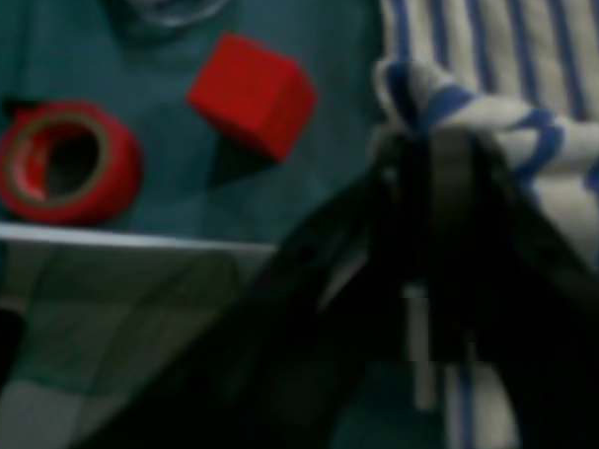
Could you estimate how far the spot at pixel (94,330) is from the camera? 0.215 meters
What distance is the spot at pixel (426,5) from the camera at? 0.210 meters
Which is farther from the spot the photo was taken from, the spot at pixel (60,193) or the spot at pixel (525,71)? the spot at pixel (60,193)
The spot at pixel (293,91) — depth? 0.200 meters
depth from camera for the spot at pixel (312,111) 0.218 meters
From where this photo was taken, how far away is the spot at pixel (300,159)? 0.215 meters
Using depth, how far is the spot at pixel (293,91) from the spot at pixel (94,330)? 0.111 meters
